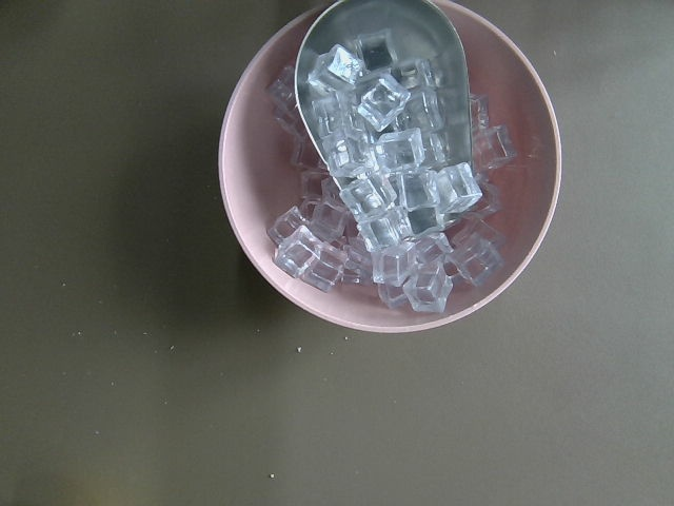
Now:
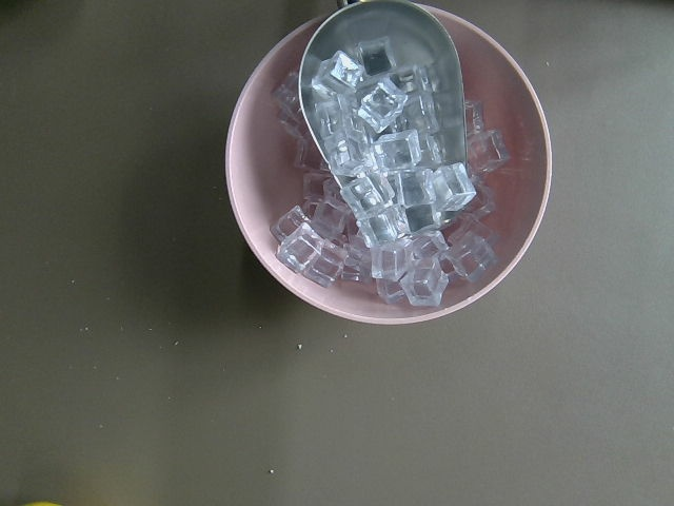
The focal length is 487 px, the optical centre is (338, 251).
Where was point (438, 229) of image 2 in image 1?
[442, 231]
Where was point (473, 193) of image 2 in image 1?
[479, 195]
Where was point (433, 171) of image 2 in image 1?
[437, 172]
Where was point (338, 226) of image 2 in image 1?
[337, 228]
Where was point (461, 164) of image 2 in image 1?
[466, 164]
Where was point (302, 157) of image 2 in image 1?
[299, 155]
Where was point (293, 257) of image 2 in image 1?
[291, 261]
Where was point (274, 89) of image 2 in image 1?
[269, 84]
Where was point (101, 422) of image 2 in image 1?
[97, 428]
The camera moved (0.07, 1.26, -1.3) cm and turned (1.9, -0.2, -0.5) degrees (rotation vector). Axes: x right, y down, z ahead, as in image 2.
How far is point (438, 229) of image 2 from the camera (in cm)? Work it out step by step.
Match in image 1: (442, 231)
Lens distortion: small
Without the rotation = (442, 231) rotated by (-1.9, 0.2, 0.5) degrees = (444, 248)
Disparity in y = 248 - 229 = 19 px
Pixels from centre = 248 - 251 = -3 px
Depth = (focal length * move down - pixels from centre * move ahead) / disparity = (487 * 1.26 - (-3) * (-1.3)) / 19 = (613.62 - 3.9) / 19 = 609.72 / 19 = 32.1 cm
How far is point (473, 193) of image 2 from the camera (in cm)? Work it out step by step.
Match in image 1: (479, 195)
Lens distortion: small
Without the rotation = (479, 195) rotated by (-1.9, 0.2, 0.5) degrees = (481, 212)
Disparity in y = 212 - 193 = 19 px
Pixels from centre = 212 - 251 = -39 px
Depth = (focal length * move down - pixels from centre * move ahead) / disparity = (487 * 1.26 - (-39) * (-1.3)) / 19 = (613.62 - 50.7) / 19 = 562.92 / 19 = 29.6 cm
